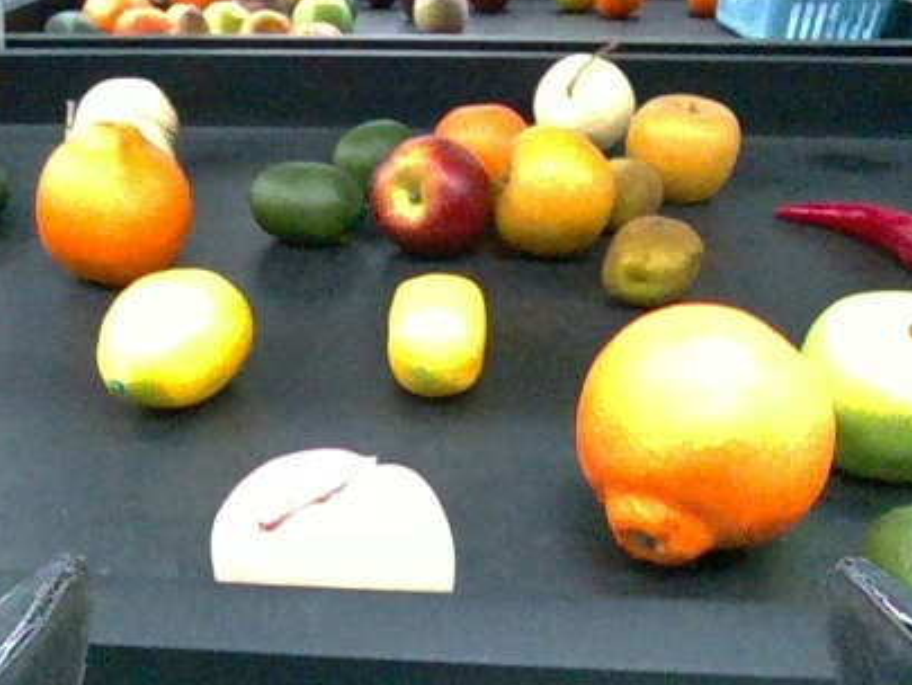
The approach depth from the fingertips to the lemon located at [179, 334] is about 0.319 meters.
In the photo, the lemon located at [179, 334] is found to the left of the gripper.
The bright orange located at [703, 413] is located 0.239 meters from the end effector's fingertips.
